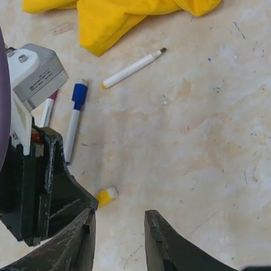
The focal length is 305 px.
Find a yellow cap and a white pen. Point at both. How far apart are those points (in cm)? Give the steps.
Yellow cap: at (107, 194), depth ≈ 34.1 cm
White pen: at (132, 69), depth ≈ 35.1 cm
Gap across the image ≈ 14.7 cm
Depth gap = 35.1 − 34.1 = 1.0 cm
Total distance = √(gap across the image² + depth gap²) = √(14.7² + 1.0²) = 14.7 cm
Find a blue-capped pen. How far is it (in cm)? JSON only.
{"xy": [74, 122], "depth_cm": 38.0}
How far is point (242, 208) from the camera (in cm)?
27.6
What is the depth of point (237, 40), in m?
0.301
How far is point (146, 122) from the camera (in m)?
0.339
